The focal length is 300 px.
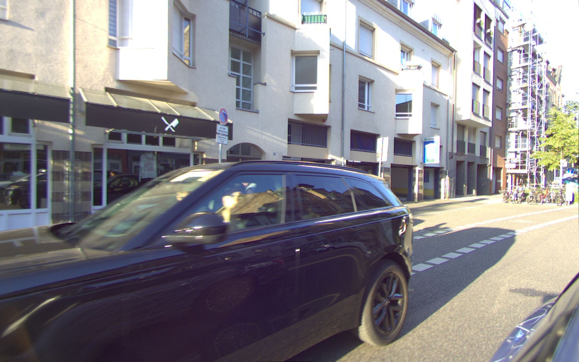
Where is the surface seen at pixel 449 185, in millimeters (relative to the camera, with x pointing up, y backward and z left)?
(-529, -21622, -11830)

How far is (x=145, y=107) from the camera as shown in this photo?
348 inches

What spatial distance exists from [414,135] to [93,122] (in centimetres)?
1715

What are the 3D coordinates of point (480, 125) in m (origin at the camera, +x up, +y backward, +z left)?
(4.32, -25.61, -16.64)

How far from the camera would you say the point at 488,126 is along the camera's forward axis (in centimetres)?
2713

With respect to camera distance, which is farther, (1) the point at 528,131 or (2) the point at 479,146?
(1) the point at 528,131

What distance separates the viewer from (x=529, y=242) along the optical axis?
7.38 metres

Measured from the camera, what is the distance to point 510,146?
30.3 m

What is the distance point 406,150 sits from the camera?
1850cm

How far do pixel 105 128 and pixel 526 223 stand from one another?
13.8 metres

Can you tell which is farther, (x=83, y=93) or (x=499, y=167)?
(x=499, y=167)

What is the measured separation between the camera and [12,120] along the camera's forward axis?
23.3 ft

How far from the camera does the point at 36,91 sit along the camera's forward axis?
7297 millimetres

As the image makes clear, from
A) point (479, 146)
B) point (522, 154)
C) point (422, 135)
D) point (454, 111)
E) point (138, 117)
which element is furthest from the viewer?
point (522, 154)

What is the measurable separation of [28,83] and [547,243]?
12.7m

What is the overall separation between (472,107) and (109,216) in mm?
25176

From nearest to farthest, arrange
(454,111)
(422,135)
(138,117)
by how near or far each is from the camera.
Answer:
(138,117) < (422,135) < (454,111)

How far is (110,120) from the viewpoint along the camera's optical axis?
7.01 m

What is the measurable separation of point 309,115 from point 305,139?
126 inches

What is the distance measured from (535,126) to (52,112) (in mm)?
44492

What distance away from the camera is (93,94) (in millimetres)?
7891

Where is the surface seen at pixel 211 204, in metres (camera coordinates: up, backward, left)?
(-0.29, -3.38, 0.84)

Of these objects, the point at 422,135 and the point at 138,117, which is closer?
the point at 138,117
